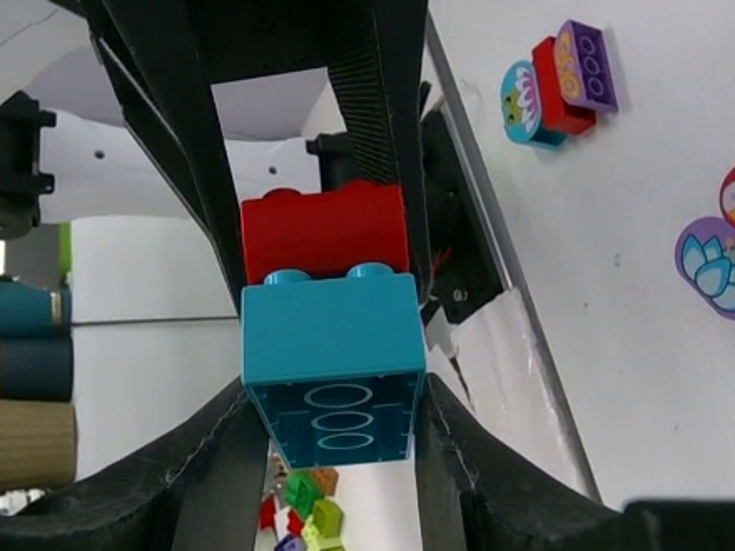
I need to know which is nearer the camera, point (689, 162) or point (96, 424).
Answer: Point (689, 162)
How far away does point (76, 264) sit from the point where this was shot? Roughly is fine. Say it as you would aloud.
Answer: Two hundred forty-two centimetres
I'd like the distance from the camera to point (346, 74). Roughly is fine. Say it as you would aloud.
Answer: Seventeen centimetres
Tell me the distance from the viewpoint to point (525, 399). Roughly is fine. Say it as you would aloud.
Answer: Fifty-one centimetres
How far is point (458, 191) from where the picture was taken? Roughly is fine. Say it as you would aloud.
Answer: Fifty-eight centimetres
What is the direct line distance between point (346, 74) and point (96, 424)? Roughly is fine. Say it as you would aloud.
Answer: Two hundred thirty-four centimetres
From the viewpoint of this shot, is point (152, 266) under 100 centimetres away?
Answer: No
